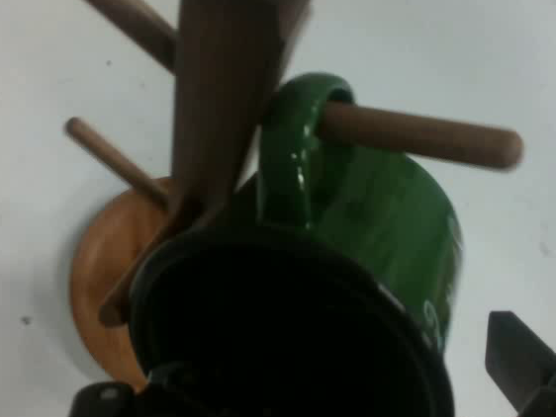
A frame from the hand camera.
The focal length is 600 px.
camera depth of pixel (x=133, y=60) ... 0.470 meters
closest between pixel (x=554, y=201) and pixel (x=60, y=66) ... Pixel (x=60, y=66)
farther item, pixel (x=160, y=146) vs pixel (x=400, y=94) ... Pixel (x=400, y=94)
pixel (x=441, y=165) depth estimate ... 0.513 meters
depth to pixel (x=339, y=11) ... 0.543 meters
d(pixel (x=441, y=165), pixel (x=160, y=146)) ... 0.236 meters
